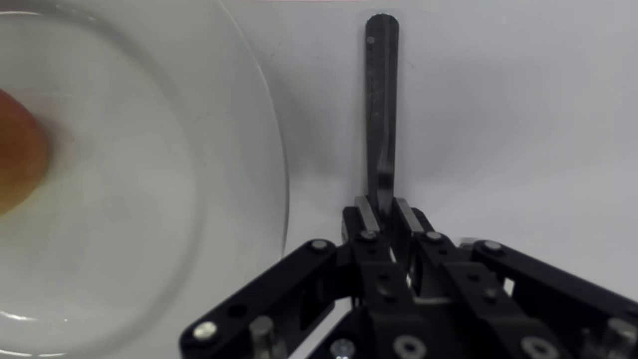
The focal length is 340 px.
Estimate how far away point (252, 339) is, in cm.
8.2
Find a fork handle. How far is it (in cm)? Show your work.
Position in the image: (382, 100)
Edge pixels: (365, 113), (396, 113)
Apparent size = 396 − 365 = 31 px
Physical size ≈ 1.4 cm
Depth = focal length × physical size ÷ apparent size = 340 × 1.4 ÷ 31 = 15.4 cm
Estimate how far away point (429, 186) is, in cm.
16.7
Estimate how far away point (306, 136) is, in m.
0.17
